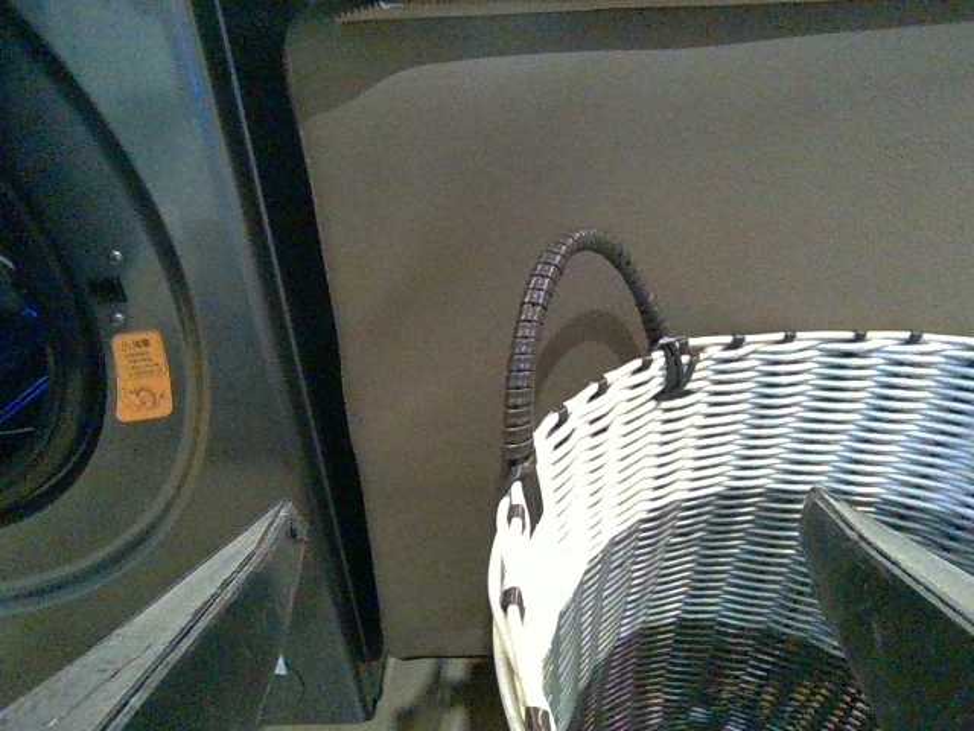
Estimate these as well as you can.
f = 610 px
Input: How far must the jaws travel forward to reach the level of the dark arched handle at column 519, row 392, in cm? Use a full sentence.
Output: The remaining forward travel before the fingers are even with the dark arched handle at column 519, row 392 is 11.7 centimetres.
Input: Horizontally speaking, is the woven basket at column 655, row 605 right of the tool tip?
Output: yes
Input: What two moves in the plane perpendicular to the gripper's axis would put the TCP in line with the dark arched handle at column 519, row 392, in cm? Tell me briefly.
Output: Move the gripper 0.4 centimetres right and 5.0 centimetres down.
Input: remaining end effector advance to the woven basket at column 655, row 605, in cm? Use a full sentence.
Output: The gripper's remaining advance to be level with the woven basket at column 655, row 605 is 20.6 centimetres.
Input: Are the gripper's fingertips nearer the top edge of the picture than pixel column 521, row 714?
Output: Yes.
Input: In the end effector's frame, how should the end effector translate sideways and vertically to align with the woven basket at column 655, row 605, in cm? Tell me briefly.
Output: Shift 10.8 centimetres right and 27.9 centimetres down.
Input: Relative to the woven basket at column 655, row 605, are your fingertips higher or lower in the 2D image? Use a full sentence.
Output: In the 2D image, the fingertips appear higher than the woven basket at column 655, row 605.
